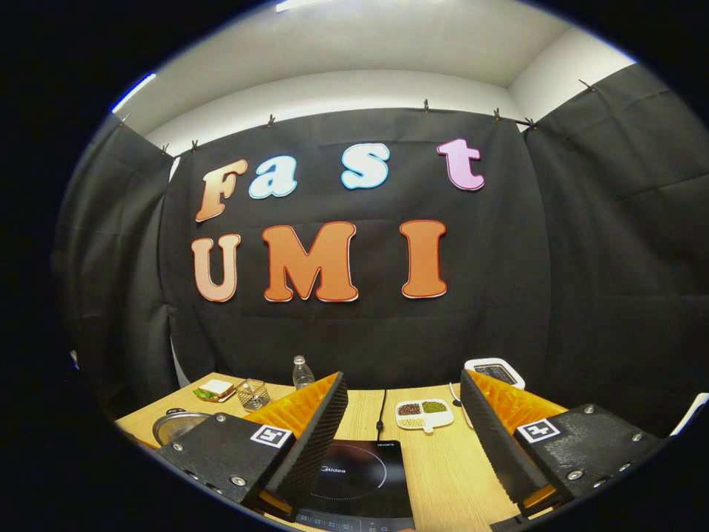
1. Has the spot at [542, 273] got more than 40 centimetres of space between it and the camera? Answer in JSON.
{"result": true}
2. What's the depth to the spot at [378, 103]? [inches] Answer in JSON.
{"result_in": 36.8}
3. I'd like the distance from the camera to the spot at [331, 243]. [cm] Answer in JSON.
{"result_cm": 84.7}
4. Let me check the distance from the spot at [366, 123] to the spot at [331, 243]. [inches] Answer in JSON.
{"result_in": 25.1}
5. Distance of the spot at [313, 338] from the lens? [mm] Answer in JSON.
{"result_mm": 840}
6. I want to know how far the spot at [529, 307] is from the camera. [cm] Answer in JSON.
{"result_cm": 72.6}
